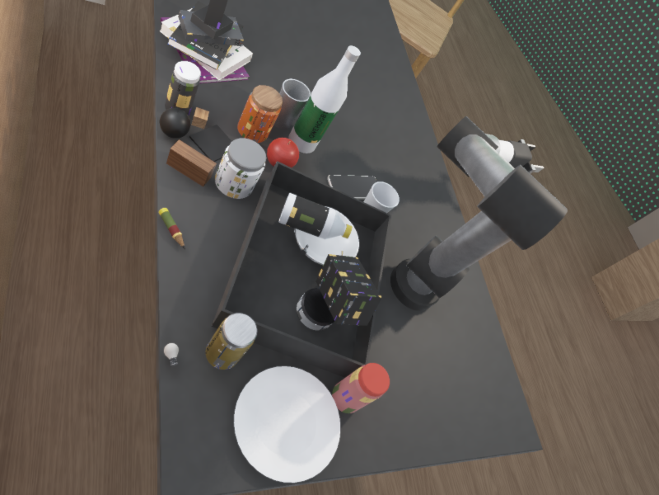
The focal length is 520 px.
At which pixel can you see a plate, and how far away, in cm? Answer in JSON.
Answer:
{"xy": [287, 424], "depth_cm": 96.2}

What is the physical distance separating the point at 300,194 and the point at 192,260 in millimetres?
322

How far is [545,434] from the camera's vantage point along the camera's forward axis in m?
2.092

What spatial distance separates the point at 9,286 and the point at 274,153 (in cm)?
92.5

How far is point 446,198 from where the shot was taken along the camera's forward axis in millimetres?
1492

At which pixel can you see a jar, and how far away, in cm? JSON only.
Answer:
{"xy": [240, 168], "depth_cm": 109.4}

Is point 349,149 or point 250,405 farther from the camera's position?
point 349,149

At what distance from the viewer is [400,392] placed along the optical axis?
110.4cm

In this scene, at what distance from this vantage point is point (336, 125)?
4.762 feet

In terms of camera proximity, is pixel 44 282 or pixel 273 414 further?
pixel 44 282

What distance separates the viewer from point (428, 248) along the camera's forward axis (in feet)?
3.747

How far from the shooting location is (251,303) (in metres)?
1.059

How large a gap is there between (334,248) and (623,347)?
2033 mm

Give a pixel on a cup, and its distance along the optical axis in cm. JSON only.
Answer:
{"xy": [382, 196], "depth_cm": 131.1}

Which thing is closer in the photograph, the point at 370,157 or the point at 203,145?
the point at 203,145

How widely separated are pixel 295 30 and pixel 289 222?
780 mm

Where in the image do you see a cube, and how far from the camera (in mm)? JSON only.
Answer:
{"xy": [200, 118], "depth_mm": 1215}

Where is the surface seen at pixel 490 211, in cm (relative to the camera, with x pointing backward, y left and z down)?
(-85.5, -26.3, -5.8)

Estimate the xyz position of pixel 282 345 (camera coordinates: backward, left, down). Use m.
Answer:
(-1.005, 0.089, 0.187)

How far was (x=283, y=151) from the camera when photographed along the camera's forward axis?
1224 mm

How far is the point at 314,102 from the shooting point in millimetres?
1224
